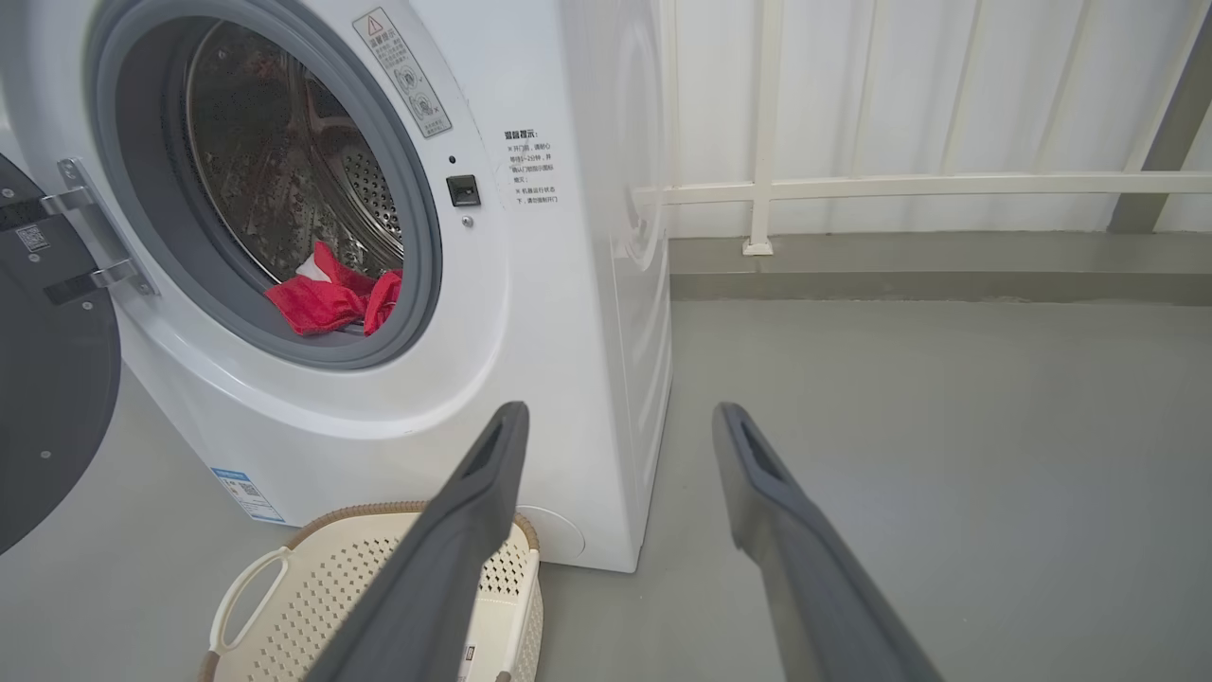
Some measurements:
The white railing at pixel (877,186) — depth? 87.8 cm.
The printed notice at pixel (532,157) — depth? 27.7 cm.
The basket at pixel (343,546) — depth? 49.0 cm.
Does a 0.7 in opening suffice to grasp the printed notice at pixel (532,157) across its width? No.
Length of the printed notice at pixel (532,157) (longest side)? 4.5 cm.
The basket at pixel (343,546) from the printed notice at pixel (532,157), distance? 45.8 cm.
